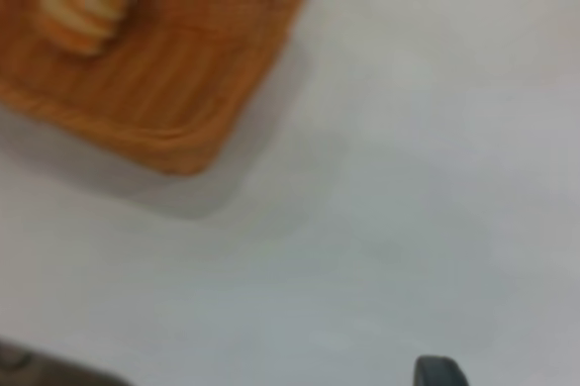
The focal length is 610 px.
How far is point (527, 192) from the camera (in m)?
0.493
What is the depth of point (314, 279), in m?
0.455
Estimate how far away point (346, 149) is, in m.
0.507
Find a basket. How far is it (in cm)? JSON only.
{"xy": [161, 100], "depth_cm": 50.4}
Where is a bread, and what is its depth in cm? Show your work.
Position in the image: (80, 25)
Edges: (36, 27), (118, 27)
Span in the image = 118 - 36 = 82 px
Physical span ≈ 6.9 cm
Distance = focal length · physical span / span in the image = 610 · 6.9 / 82 = 51.3 cm
